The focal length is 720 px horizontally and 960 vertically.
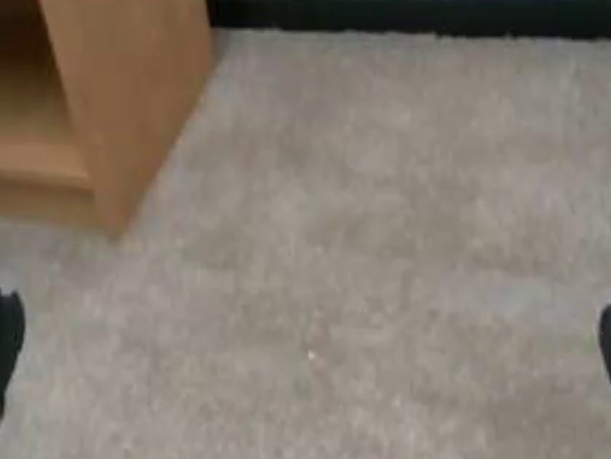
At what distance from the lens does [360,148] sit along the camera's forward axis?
2.906ft

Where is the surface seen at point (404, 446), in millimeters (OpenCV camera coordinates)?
(84, 141, 609)

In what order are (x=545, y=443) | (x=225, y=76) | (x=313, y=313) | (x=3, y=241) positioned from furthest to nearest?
1. (x=225, y=76)
2. (x=3, y=241)
3. (x=313, y=313)
4. (x=545, y=443)

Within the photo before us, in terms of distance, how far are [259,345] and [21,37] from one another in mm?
587

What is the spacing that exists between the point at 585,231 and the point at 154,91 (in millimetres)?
513

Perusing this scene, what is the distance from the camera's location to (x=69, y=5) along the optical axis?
73.5 centimetres

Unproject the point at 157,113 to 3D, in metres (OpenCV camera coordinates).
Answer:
(-0.189, -0.108, 0.900)

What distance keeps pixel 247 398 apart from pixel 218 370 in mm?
42

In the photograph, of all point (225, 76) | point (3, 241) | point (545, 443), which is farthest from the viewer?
point (225, 76)

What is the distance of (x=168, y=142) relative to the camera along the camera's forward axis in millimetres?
931

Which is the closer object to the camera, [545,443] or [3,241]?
[545,443]

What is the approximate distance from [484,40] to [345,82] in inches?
7.62

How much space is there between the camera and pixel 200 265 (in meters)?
0.786

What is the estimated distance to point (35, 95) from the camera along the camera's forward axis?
0.929 metres

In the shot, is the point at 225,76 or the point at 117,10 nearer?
the point at 117,10

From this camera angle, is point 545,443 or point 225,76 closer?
point 545,443

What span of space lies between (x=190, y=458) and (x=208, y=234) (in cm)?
24.4

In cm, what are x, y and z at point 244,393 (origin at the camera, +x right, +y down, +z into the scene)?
(-5.9, 11.8, 66.5)

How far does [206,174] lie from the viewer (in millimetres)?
890

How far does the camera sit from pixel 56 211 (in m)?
0.851

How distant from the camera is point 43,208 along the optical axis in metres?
0.857

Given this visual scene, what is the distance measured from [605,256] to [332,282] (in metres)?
0.270

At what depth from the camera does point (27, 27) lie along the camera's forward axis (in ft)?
3.468
